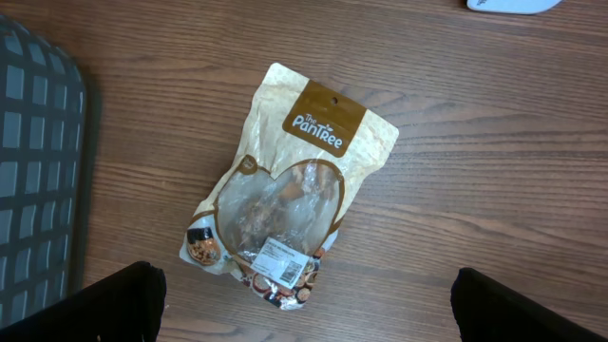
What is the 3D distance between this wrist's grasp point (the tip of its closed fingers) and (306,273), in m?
0.23

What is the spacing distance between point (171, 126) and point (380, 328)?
1.060 feet

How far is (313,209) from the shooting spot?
1.038 ft

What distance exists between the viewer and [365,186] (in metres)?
0.34

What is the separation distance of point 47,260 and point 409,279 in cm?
35.5

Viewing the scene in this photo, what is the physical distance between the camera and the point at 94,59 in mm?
345

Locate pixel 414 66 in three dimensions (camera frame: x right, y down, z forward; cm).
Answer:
(11.9, -11.4, 33.4)

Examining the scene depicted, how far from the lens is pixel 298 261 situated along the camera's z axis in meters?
0.31

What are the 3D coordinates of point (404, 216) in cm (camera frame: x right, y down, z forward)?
(10.8, 4.8, 33.8)

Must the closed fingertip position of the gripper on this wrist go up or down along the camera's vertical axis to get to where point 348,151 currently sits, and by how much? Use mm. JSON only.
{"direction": "up", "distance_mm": 54}

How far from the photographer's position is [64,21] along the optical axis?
1.131 ft

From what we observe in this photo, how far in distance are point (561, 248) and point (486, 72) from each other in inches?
8.22

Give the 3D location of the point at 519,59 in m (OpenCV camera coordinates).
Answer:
(0.231, -0.122, 0.330)

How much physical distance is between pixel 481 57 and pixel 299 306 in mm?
332

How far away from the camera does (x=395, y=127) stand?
1.096 feet

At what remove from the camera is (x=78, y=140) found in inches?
11.71

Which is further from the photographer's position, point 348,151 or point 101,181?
point 101,181

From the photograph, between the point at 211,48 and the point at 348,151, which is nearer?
the point at 348,151

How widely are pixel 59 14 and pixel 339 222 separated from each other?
1.287 ft

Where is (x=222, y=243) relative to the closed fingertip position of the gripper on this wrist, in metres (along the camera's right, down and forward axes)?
(-0.082, 0.039, 0.215)

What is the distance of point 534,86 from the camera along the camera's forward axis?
0.33m

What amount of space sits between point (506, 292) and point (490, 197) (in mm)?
301

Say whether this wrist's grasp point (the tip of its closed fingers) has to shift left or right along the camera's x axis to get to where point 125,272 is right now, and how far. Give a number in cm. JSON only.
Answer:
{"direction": "left", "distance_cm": 4.8}

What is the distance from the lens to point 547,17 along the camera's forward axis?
0.33 metres
